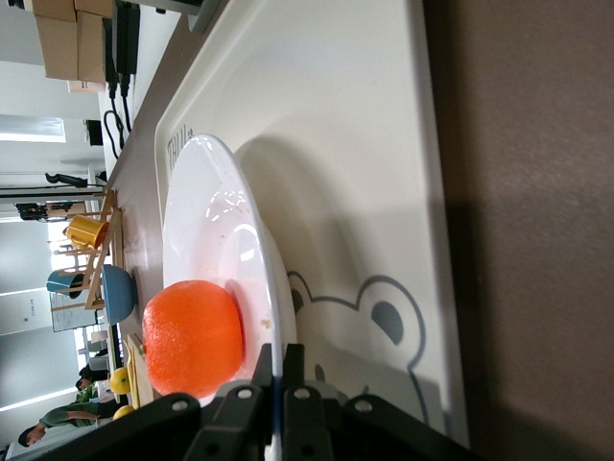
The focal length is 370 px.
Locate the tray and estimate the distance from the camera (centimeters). (355, 144), 15.2 centimetres
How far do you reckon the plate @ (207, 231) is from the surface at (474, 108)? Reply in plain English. Straight-line distance, the plate @ (207, 231) to the surface at (474, 108): 20.1 centimetres.
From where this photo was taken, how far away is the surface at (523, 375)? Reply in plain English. The distance from the camera to the surface at (523, 375) comes out to 10.3 centimetres.
